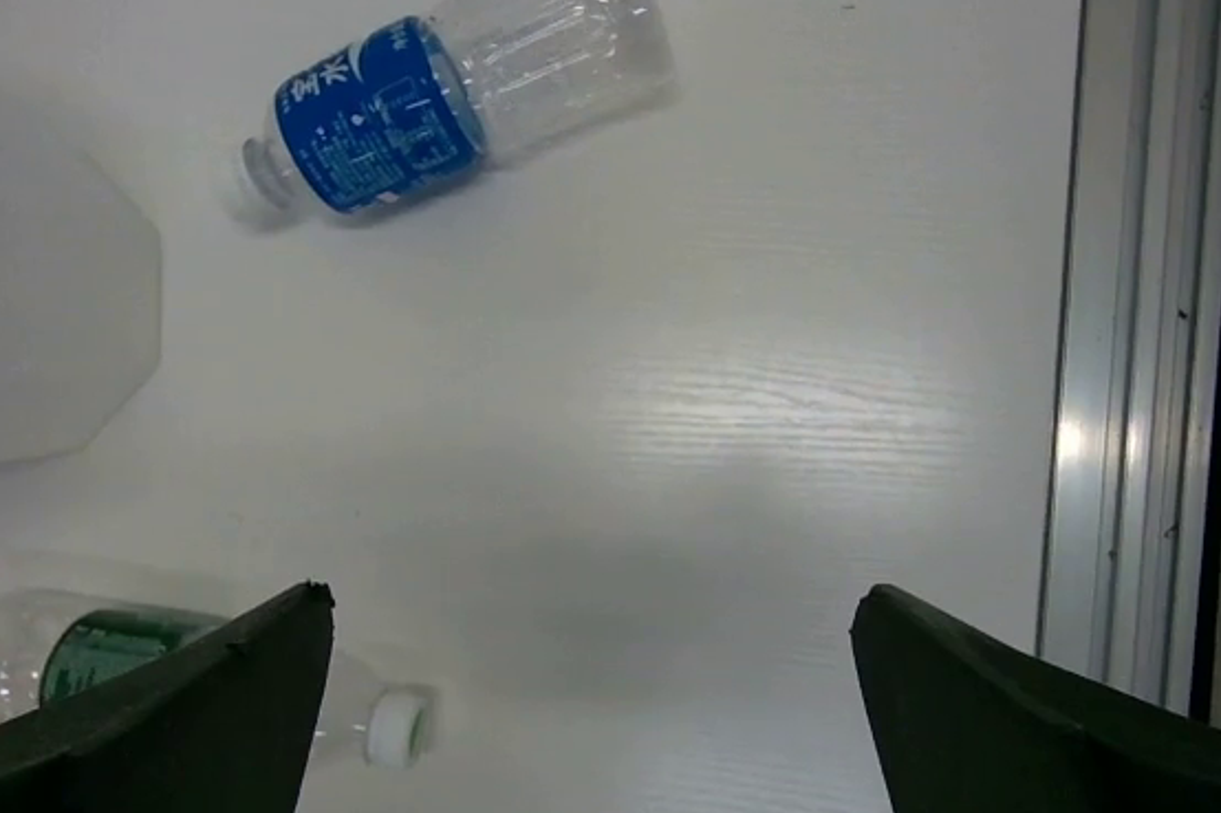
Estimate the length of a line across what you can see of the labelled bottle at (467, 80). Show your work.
True size: about 22.8 cm
Opposite edges: (218, 184), (656, 3)
Size in pixels = sqrt((656 - 218)^2 + (184 - 3)^2) = 474 px
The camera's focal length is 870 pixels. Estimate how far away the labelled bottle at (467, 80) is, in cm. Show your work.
Distance from the camera = focal length * true size / size in pixels = 870 * 22.8 / 474 = 41.8 cm
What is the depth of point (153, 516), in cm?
43.6
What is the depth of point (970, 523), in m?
0.379
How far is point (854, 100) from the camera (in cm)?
38.0
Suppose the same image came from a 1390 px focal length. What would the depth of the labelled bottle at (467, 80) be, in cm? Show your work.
Distance from the camera = focal length * true size / size in pixels = 1390 * 22.8 / 474 = 66.9 cm
